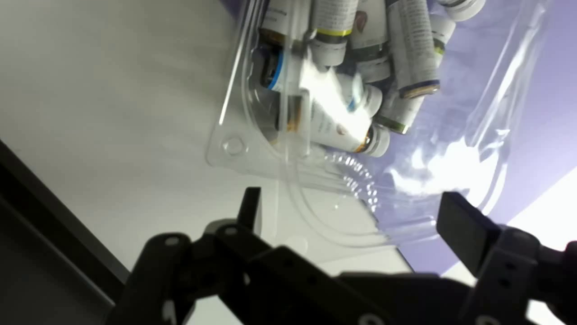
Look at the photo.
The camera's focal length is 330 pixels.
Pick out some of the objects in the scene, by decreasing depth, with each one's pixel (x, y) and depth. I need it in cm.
1. purple sheet: [537, 159]; 30.4 cm
2. purple sheet: [542, 153]; 30.3 cm
3. clear plastic container: [335, 201]; 25.7 cm
4. small white bottle: [343, 130]; 21.4 cm
5. small white bottle: [396, 113]; 21.1 cm
6. small white bottle: [350, 92]; 20.7 cm
7. small white bottle: [369, 40]; 20.1 cm
8. small white bottle: [412, 43]; 19.5 cm
9. small white bottle: [333, 20]; 18.6 cm
10. small white bottle: [281, 18]; 18.5 cm

